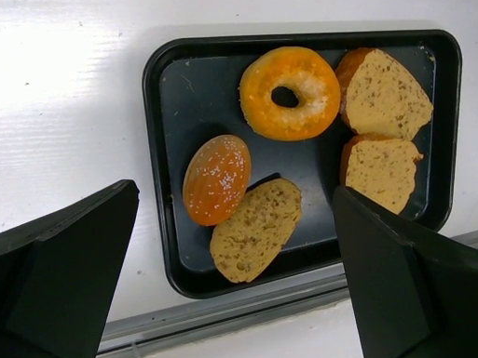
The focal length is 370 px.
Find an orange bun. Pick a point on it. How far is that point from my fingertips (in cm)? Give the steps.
Where the fingertips would meet: at (232, 190), depth ≈ 14.9 cm
Orange bun: at (216, 179), depth ≈ 30.3 cm
Forward = object depth - fingertip depth = 30.3 - 14.9 = 15.4 cm
Right of the fingertips ≈ -2.0 cm
Down from the fingertips ≈ 0.9 cm
Straight-line distance = sqrt(forward^2 + right^2 + down^2) = sqrt(15.4^2 + (-2.0)^2 + 0.9^2) = 15.6 cm
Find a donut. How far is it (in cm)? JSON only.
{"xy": [289, 93], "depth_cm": 35.4}
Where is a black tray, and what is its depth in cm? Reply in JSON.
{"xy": [178, 90], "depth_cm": 32.2}
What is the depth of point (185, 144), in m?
0.334
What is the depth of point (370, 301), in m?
0.106
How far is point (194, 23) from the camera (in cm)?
31.5
